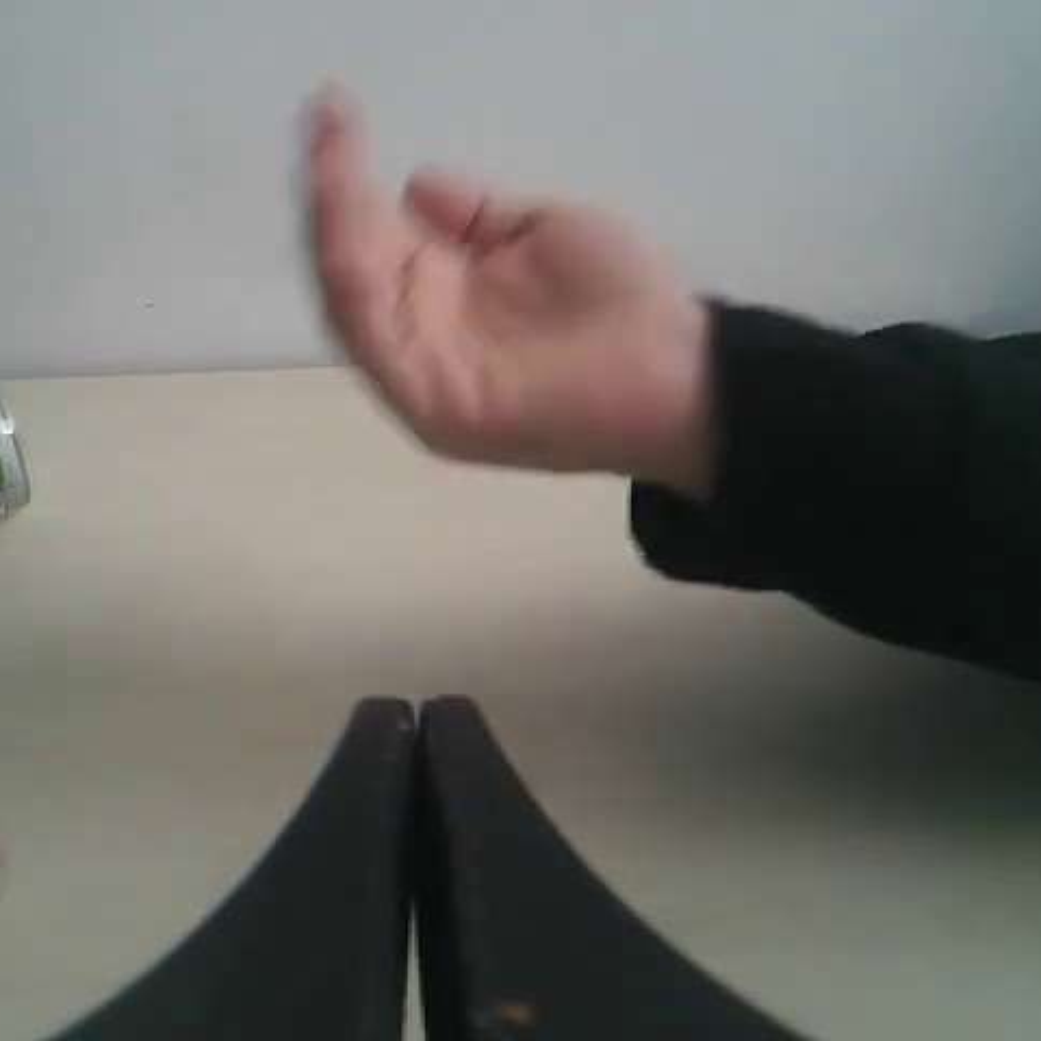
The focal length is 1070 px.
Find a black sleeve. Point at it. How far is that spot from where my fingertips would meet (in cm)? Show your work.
Where the fingertips would meet: at (425, 780), depth: about 12.0 cm
Black sleeve: at (914, 476), depth: about 28.1 cm
Ahead = object depth - fingertip depth = 28.1 - 12.0 = 16.1 cm
Right of the fingertips: about 13.0 cm
Down from the fingertips: about -3.5 cm
Straight-line distance = sqrt(ahead^2 + right^2 + down^2) = sqrt(16.1^2 + 13.0^2 + (-3.5)^2) = 21.0 cm
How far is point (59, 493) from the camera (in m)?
0.556
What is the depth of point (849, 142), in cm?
65.7
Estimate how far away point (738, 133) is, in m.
0.647
